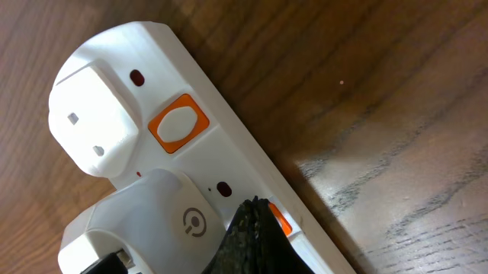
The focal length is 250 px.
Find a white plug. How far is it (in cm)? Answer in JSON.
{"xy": [94, 129], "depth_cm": 10.3}
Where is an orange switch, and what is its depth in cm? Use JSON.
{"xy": [180, 122], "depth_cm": 9.5}
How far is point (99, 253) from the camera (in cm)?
7.6
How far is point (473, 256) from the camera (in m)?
0.096
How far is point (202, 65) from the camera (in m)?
0.109
